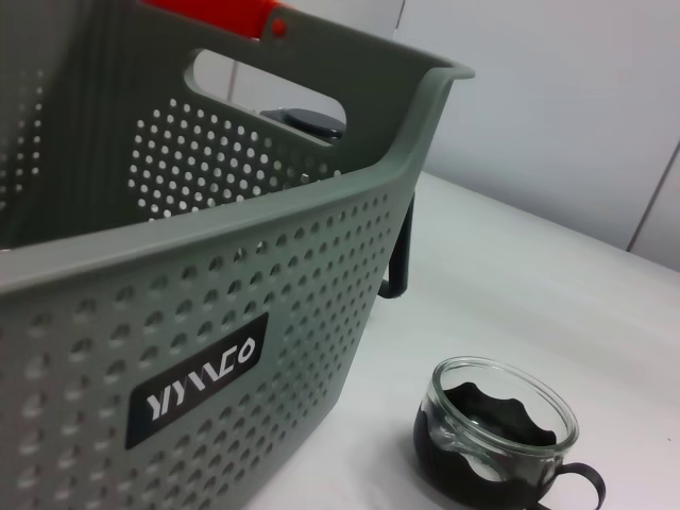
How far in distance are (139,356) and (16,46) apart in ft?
0.91

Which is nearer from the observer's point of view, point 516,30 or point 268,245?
point 268,245

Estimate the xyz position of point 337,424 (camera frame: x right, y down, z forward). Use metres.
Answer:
(0.002, 0.090, 0.352)

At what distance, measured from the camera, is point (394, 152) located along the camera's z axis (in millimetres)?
249

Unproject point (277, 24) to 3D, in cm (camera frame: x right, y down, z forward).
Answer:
(-3.1, -13.0, 36.0)

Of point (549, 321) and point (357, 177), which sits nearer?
point (357, 177)

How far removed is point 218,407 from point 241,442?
0.03 m

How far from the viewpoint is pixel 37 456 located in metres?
0.15

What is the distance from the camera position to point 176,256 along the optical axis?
15.4cm

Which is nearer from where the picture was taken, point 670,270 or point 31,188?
point 31,188

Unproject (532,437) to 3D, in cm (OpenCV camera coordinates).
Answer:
(10.6, 9.5, 34.8)

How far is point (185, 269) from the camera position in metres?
0.16

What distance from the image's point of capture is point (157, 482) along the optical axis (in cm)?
19.4

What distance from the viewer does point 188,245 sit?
14.4cm

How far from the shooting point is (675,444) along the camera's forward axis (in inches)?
16.80

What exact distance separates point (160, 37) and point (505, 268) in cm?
39.8

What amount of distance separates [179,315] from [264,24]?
0.24m

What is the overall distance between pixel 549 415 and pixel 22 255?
298mm

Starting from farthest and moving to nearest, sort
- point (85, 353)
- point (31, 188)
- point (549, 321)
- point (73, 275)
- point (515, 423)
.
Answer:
1. point (549, 321)
2. point (31, 188)
3. point (515, 423)
4. point (85, 353)
5. point (73, 275)

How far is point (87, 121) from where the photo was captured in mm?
409

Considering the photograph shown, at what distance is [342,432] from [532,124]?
637 millimetres

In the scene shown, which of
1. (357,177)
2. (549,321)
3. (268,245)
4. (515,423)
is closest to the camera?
(268,245)

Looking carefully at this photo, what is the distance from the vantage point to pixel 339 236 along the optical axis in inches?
9.34
